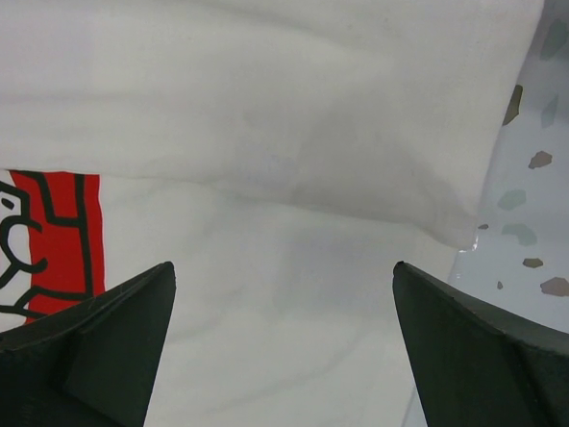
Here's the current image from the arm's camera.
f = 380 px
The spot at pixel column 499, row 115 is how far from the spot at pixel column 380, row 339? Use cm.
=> 14.6 centimeters
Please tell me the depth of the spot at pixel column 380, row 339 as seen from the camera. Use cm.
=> 23.8 centimeters
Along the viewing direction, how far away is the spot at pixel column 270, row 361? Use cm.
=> 25.6 centimeters
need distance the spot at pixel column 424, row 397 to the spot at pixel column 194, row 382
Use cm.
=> 20.4 centimeters
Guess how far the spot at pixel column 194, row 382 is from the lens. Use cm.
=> 27.3 centimeters
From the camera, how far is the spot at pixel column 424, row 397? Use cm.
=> 11.4 centimeters
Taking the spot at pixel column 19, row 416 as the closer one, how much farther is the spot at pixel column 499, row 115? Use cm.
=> 12.5 centimeters
